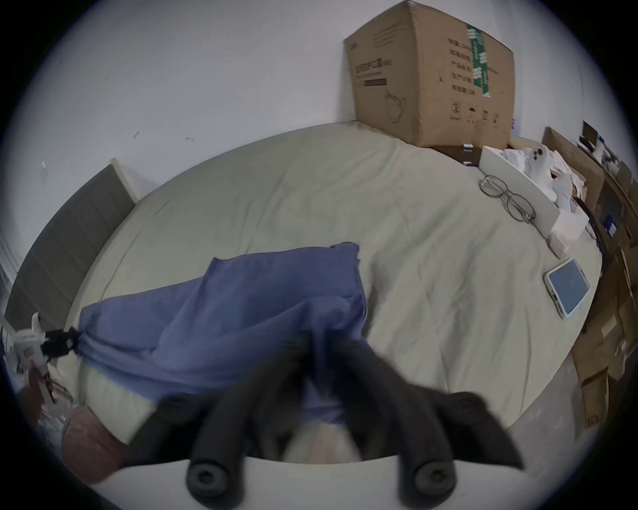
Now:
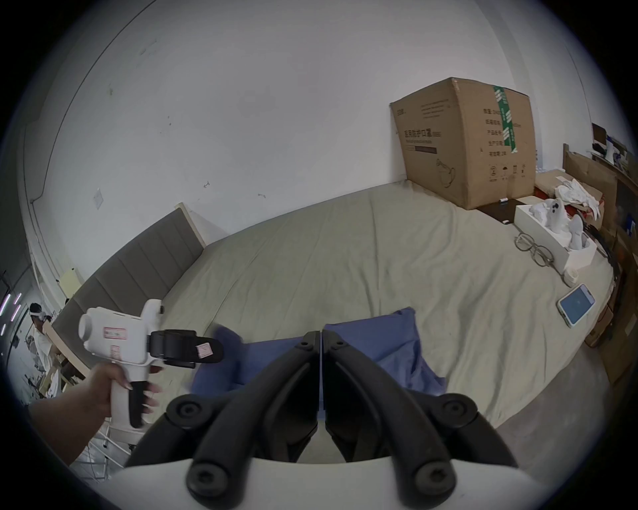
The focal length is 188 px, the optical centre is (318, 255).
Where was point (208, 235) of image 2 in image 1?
[140, 189]
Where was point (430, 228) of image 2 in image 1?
[360, 158]
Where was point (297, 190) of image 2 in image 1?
[227, 131]
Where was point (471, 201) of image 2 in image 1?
[423, 137]
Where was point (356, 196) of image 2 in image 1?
[291, 134]
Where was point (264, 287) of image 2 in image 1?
[156, 234]
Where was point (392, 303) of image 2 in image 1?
[268, 244]
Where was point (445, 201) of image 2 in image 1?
[391, 137]
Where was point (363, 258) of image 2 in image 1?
[260, 190]
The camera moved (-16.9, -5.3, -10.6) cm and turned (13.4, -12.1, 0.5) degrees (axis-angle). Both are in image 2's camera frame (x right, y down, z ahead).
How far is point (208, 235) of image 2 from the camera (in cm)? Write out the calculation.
Match in image 1: (140, 189)
Lens distortion: too large to triangulate
Depth ≈ 124.7 cm
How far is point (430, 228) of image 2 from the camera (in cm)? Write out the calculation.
Match in image 1: (360, 158)
Lens distortion: too large to triangulate
Depth ≈ 54.1 cm
